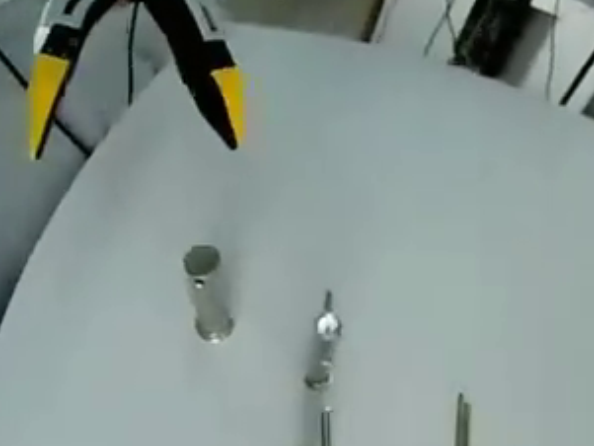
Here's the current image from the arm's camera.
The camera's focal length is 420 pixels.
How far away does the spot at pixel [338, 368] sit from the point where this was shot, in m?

0.240

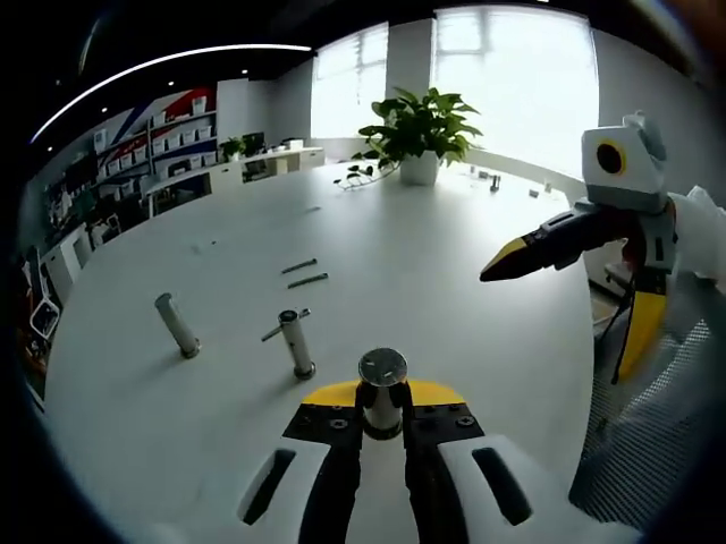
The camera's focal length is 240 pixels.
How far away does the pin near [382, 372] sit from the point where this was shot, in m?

0.092

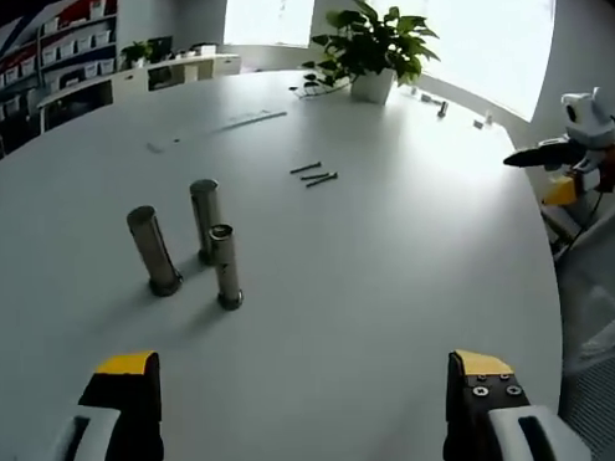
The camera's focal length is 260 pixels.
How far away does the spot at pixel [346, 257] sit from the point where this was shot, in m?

0.223

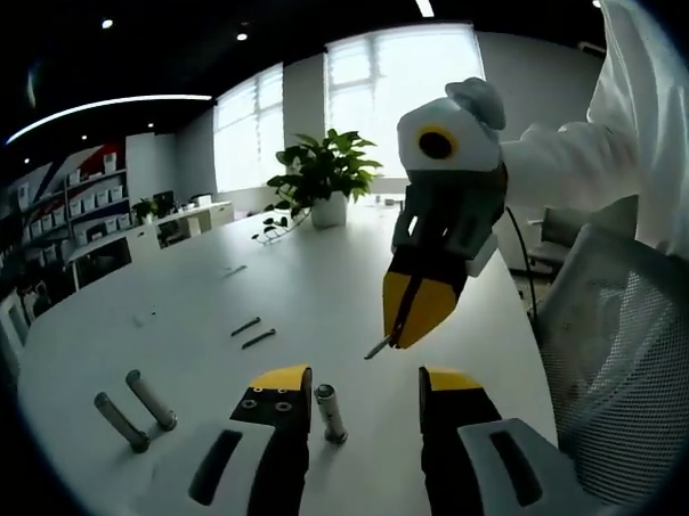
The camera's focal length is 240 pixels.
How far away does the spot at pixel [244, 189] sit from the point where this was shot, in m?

3.551

